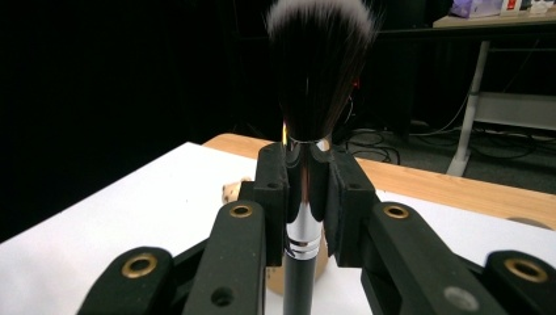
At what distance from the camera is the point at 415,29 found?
908 millimetres

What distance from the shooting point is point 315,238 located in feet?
0.29

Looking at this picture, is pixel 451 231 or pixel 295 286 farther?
pixel 451 231

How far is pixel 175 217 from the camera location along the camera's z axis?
0.38 meters

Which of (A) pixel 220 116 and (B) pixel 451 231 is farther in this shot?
(A) pixel 220 116

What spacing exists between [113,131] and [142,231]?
0.84 m

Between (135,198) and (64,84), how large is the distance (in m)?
0.72

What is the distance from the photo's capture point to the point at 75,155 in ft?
3.14

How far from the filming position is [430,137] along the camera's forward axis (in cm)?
186.7

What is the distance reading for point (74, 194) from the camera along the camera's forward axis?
975 millimetres

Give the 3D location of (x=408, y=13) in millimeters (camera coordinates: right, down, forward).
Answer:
(615, -674, 1329)

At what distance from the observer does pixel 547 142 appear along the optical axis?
1.63 m

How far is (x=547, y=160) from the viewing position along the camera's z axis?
4.876ft

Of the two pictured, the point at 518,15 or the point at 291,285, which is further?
the point at 518,15

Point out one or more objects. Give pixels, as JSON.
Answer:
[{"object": "makeup brush", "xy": [308, 131]}]

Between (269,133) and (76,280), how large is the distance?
4.329 ft

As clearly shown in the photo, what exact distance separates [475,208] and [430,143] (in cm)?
162.8

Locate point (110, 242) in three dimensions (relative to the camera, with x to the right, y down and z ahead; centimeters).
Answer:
(-20.6, 10.5, 34.9)
